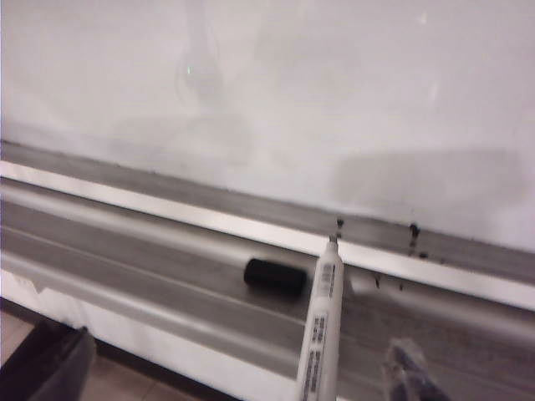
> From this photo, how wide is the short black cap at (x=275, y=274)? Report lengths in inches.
My estimate is 0.5 in.
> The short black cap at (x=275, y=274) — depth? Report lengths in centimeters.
Approximately 20.5 cm.
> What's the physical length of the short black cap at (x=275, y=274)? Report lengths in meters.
About 0.033 m, I think.
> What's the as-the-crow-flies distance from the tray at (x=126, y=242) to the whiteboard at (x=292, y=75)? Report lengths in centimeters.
That's roughly 15.6 cm.
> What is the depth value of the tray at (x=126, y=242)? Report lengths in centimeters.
I'd say 24.8 cm.
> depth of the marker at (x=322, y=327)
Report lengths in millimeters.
It's about 159 mm away.
